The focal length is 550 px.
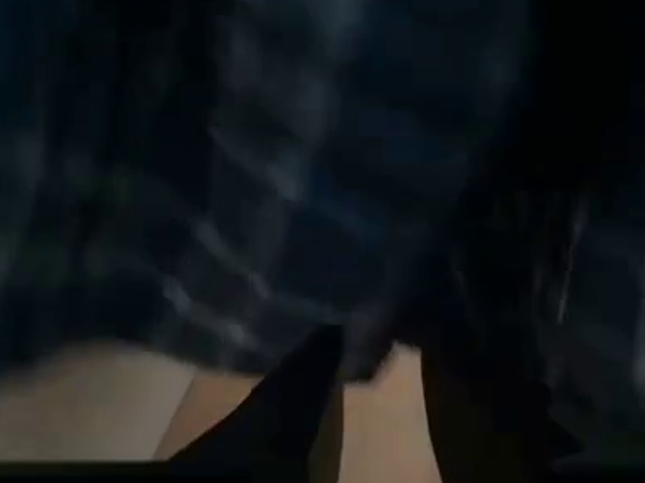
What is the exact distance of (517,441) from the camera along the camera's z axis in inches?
2.46

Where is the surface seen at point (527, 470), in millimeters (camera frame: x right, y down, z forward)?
(23, 26, 60)

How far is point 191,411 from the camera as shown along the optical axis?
34.1cm

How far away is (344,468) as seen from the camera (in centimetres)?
31.9

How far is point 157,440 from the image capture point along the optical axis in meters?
0.308

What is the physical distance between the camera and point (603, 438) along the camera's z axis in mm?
62

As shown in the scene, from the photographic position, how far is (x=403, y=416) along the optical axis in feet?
1.172

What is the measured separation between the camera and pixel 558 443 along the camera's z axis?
2.38 inches

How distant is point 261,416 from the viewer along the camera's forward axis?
6.7 centimetres

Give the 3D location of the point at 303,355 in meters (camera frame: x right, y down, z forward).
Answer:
(-0.003, 0.019, 0.088)

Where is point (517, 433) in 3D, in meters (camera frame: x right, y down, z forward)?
(0.023, 0.023, 0.063)

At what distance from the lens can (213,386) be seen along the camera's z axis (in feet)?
1.185
